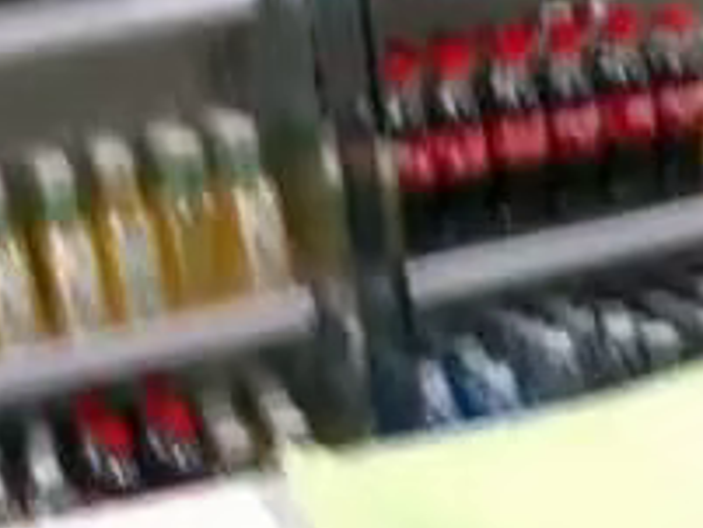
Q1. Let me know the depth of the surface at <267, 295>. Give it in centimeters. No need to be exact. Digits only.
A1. 122

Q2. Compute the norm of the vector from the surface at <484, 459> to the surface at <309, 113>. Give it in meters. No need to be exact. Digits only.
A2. 0.73

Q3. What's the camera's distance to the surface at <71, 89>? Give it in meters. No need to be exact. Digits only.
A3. 1.27

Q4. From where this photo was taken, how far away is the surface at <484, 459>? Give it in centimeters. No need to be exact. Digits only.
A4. 53

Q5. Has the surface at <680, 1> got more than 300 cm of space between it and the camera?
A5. no

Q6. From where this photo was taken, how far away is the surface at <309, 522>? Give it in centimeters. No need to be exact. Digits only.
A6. 49

